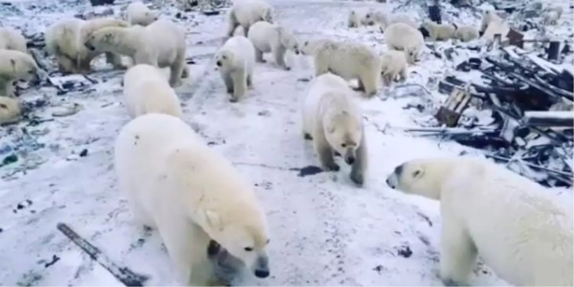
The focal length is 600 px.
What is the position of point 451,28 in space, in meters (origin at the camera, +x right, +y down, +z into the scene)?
(3.71, -2.60, 13.50)

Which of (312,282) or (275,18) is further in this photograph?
(275,18)

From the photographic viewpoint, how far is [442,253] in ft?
12.5

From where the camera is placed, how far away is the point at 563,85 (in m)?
7.32

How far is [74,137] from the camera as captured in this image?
22.5ft

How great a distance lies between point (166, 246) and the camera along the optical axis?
379cm

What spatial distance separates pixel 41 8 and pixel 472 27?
11.7m

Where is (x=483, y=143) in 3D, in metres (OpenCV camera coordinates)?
(2.08, 0.00, 6.32)

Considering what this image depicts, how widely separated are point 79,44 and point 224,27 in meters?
5.63

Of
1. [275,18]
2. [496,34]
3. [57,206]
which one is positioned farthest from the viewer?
[275,18]

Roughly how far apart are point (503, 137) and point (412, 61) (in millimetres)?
4207

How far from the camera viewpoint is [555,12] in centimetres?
1603

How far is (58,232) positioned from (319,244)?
2053mm

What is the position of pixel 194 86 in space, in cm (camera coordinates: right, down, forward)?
(-139, -86, 898)

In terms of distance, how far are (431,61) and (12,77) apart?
6.74 metres

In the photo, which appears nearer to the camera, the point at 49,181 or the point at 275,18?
the point at 49,181

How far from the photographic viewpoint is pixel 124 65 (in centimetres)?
1006

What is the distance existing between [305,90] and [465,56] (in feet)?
16.3

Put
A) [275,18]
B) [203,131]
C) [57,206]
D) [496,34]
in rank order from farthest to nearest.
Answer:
1. [275,18]
2. [496,34]
3. [203,131]
4. [57,206]

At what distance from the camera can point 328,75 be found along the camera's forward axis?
21.5 feet

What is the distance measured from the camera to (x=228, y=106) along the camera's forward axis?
25.8ft

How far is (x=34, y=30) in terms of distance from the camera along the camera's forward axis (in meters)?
13.6

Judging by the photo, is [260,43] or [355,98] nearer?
[355,98]
